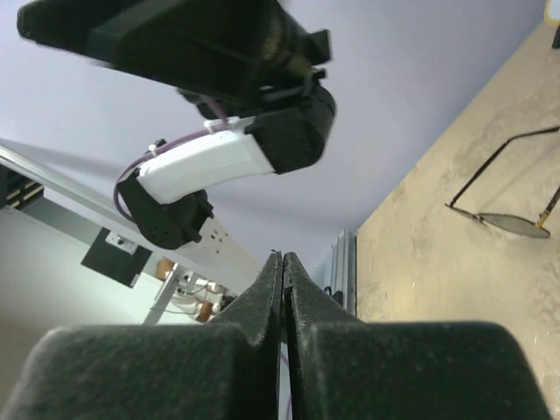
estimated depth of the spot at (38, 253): 82.2 in
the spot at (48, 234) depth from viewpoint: 86.4 in
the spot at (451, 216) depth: 19.2 in
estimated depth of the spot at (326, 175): 30.8 in
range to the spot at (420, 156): 28.1 in
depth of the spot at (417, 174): 25.6 in
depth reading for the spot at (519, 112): 18.2 in
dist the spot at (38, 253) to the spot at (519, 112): 97.7 in
